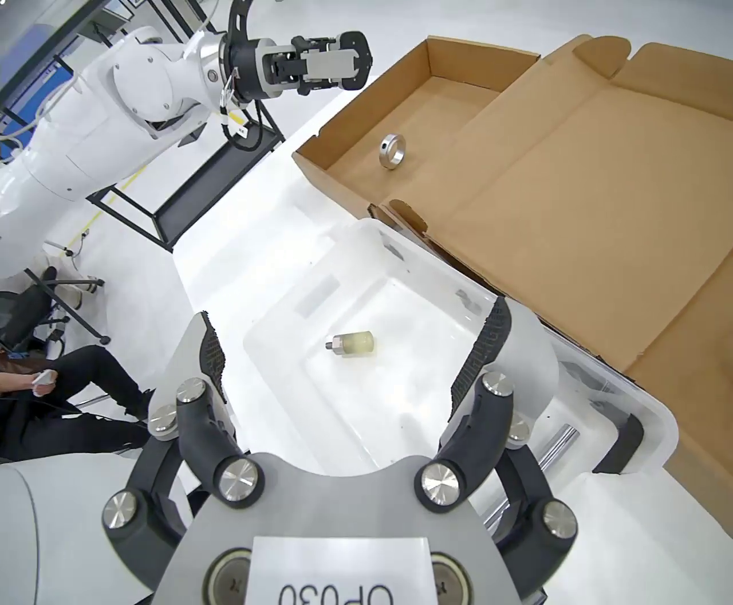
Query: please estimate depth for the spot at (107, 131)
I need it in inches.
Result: It's about 11.2in away.
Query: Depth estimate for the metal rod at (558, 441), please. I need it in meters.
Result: 0.235m from the camera.
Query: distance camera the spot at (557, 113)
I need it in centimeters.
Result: It's roughly 31.6cm from the lens.
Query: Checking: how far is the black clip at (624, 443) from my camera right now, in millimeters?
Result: That's 166mm.
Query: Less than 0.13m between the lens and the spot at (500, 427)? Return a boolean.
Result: true
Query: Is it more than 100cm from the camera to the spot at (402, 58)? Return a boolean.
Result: false
